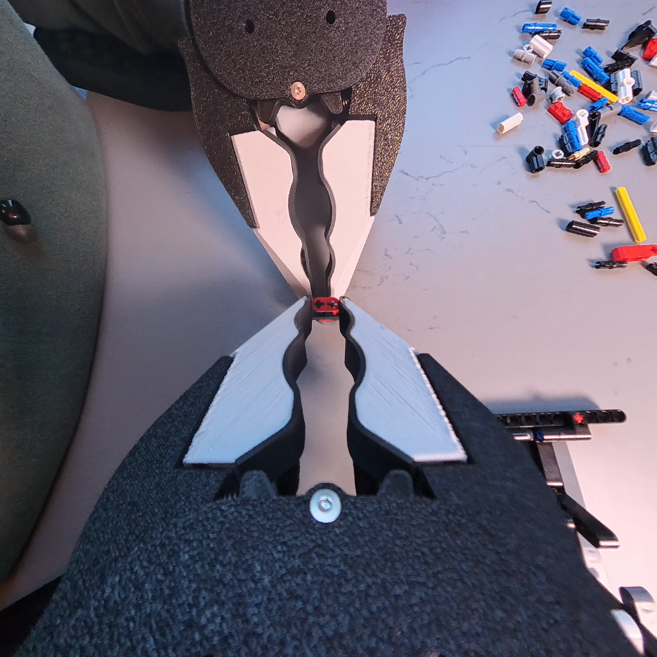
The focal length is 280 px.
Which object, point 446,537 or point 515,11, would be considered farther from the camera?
point 515,11

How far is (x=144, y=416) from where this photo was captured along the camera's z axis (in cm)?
18.1

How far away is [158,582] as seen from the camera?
42mm

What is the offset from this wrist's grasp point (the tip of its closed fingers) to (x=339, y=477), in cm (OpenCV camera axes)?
(0.7, 10.4, 1.3)

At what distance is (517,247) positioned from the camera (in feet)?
0.612

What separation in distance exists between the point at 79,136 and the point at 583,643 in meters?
0.325

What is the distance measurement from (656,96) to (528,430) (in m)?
0.254

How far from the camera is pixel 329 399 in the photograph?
0.574ft

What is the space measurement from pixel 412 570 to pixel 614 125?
12.16 inches

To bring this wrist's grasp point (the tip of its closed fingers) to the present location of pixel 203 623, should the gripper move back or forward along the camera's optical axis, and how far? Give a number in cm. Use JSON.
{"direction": "back", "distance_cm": 11.4}

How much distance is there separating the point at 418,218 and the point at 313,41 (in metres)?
0.118

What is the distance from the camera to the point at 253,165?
0.130 m

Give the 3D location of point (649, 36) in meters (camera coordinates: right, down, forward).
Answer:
(0.240, -0.219, 0.206)

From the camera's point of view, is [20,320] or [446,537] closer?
[446,537]

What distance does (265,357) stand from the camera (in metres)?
0.094

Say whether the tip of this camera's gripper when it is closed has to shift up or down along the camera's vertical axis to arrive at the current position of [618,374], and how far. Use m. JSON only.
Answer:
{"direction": "down", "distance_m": 0.042}

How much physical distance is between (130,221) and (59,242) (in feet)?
0.162

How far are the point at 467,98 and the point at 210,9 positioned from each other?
197 mm

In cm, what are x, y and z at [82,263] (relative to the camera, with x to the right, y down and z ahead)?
(-16.4, -4.3, 18.4)

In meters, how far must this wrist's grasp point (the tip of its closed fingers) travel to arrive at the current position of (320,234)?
0.071

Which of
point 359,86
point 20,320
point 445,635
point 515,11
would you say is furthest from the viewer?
point 515,11

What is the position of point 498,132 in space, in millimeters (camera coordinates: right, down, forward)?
(126, -145, 205)

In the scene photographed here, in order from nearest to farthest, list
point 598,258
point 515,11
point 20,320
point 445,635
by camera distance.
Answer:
point 445,635
point 20,320
point 598,258
point 515,11

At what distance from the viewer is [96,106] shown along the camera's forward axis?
236mm

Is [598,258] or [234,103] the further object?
[598,258]

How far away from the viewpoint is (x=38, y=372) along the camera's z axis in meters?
0.162

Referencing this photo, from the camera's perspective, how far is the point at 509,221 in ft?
0.625
